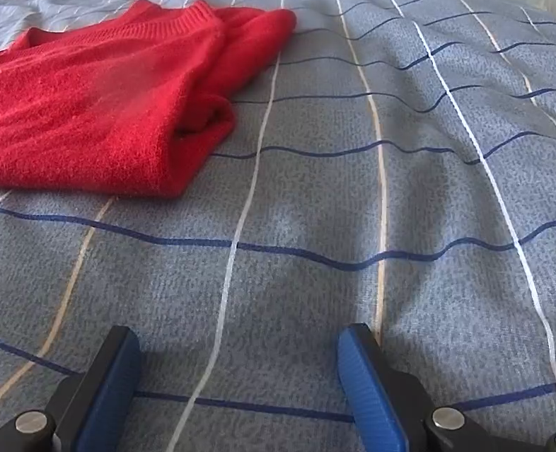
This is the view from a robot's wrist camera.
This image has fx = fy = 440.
Along the camera's viewing axis, the spot at pixel [406, 359] is 0.097 m out.
Seen from the camera, of the spot at pixel [128, 419] and the spot at pixel [112, 181] the further one is the spot at pixel [112, 181].
Measured point to point, the spot at pixel [465, 419] and the spot at pixel [341, 322] are 0.043 m apart.
Relative to the camera, the spot at pixel [510, 284] sits at a depth of 0.106 m.
Measured point to point, the spot at pixel [128, 419] and the spot at pixel [243, 27] are 0.235 m apart.
